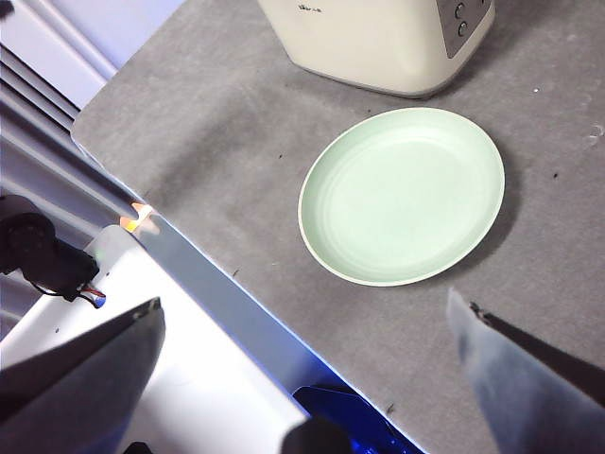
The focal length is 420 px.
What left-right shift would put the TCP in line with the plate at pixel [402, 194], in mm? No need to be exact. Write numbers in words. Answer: ninety-three millimetres to the right
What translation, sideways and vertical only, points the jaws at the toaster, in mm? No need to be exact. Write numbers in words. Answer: ninety millimetres to the right; eighty-three millimetres up
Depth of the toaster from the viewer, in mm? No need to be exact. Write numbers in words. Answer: four hundred five millimetres
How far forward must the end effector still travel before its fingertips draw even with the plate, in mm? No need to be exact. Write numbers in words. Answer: two hundred ninety-three millimetres
